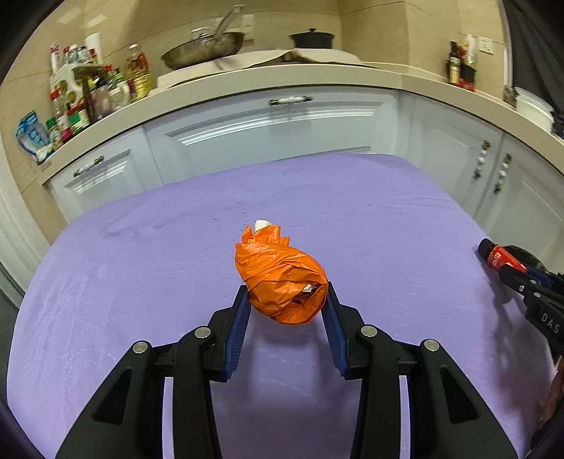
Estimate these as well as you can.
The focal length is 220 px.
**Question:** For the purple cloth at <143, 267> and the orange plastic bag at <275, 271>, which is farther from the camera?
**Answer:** Farther: the purple cloth

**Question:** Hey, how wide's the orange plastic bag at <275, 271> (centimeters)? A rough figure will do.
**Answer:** Roughly 4 cm.

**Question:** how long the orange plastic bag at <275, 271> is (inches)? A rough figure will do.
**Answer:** Maybe 2 in.

